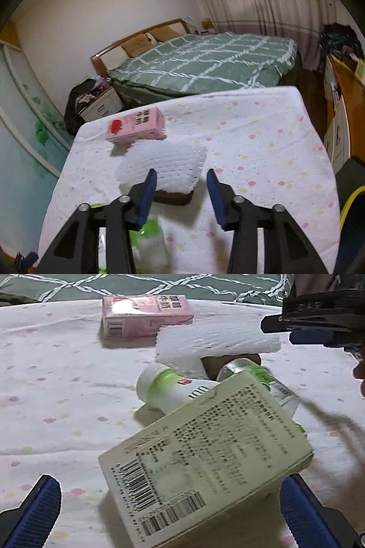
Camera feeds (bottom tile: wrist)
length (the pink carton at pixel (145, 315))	12 cm
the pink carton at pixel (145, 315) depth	37 cm
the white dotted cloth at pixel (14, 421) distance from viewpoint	25 cm
